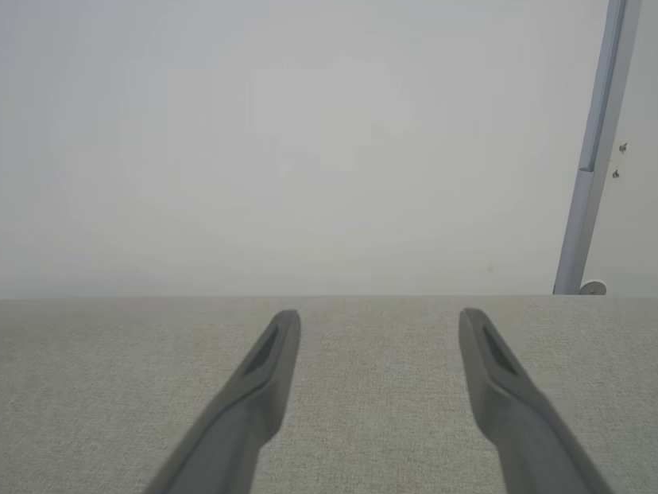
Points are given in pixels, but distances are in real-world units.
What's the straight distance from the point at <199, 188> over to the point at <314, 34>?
241 millimeters
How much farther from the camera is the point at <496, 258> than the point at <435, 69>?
82 millimeters
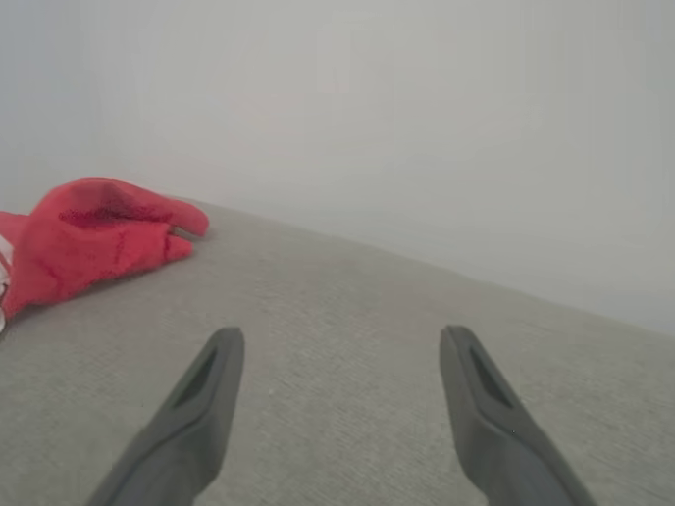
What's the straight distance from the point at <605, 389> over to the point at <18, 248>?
370 millimeters
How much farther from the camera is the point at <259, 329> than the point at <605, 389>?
48 millimeters
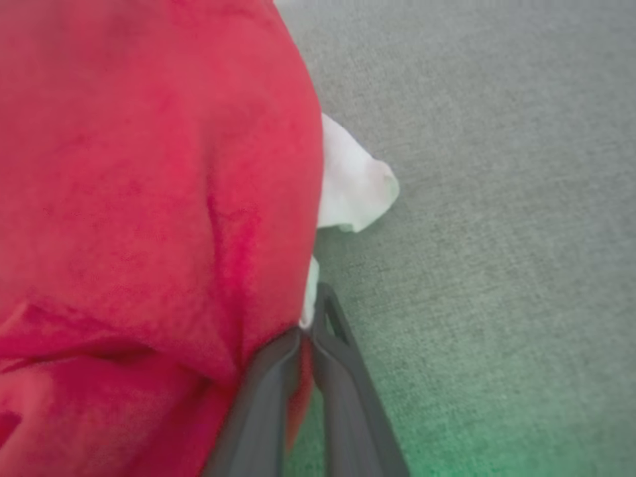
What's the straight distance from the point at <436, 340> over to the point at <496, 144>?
93 millimeters
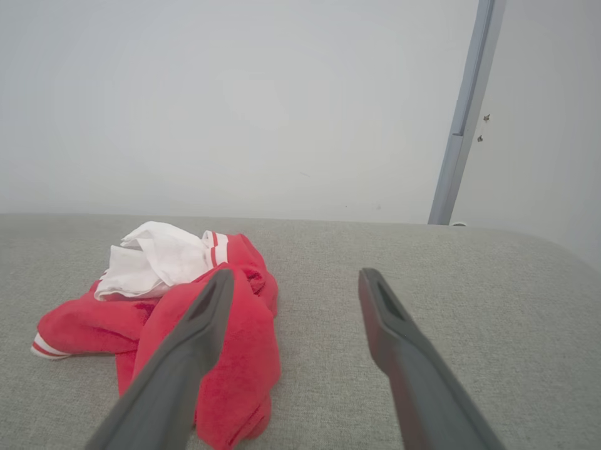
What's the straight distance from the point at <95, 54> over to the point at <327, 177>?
422 millimeters
